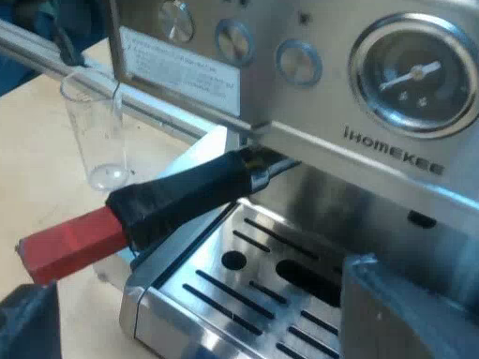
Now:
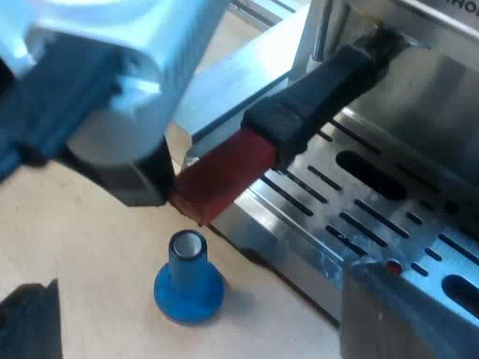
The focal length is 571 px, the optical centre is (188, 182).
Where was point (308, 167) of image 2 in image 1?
[250, 282]
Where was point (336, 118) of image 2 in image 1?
[270, 227]
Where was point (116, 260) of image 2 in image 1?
out of view
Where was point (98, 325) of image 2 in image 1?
out of view
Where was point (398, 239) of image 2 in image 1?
hidden
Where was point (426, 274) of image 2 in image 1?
out of view
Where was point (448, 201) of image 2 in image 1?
hidden
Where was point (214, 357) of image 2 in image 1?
out of view
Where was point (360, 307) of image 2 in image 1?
on the gripper
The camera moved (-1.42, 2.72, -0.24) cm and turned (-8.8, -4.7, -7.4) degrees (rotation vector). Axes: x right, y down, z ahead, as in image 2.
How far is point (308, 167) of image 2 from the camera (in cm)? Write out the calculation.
Match in image 1: (250, 282)
Lens distortion: small
Without the rotation = (250, 282) rotated by (8.8, 4.7, 7.4) degrees = (289, 204)
Parallax in y = 204 - 167 = 37 px
Pixels from centre = 204 - 182 = 22 px
Depth = (focal length × move down - pixels from centre × move ahead) / parallax = (571 × 2.72 - 22 × (-0.24)) / 37 = (1553.12 - (-5.28)) / 37 = 1558.4 / 37 = 42.1 cm
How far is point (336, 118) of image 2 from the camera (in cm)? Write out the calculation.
Match in image 1: (270, 227)
Lens distortion: small
Without the rotation = (270, 227) rotated by (8.8, 4.7, 7.4) degrees = (317, 153)
Parallax in y = 153 - 118 = 35 px
Pixels from centre = 153 - 182 = -29 px
Depth = (focal length × move down - pixels from centre × move ahead) / parallax = (571 × 2.72 - (-29) × (-0.24)) / 35 = (1553.12 - 6.96) / 35 = 1546.16 / 35 = 44.2 cm
